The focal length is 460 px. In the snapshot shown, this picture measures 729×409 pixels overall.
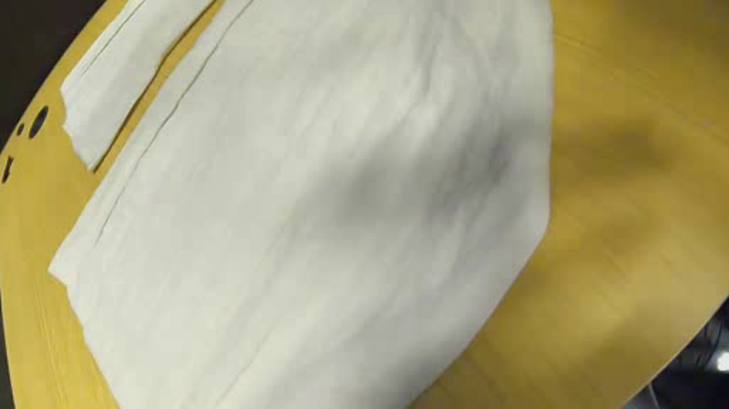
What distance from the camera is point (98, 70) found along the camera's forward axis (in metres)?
0.41

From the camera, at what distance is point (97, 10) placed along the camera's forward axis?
21.95 inches

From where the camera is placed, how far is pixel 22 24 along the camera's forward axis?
0.47 metres

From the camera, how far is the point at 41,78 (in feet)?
1.85

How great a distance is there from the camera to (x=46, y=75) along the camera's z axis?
1.852 ft

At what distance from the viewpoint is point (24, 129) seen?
0.52m
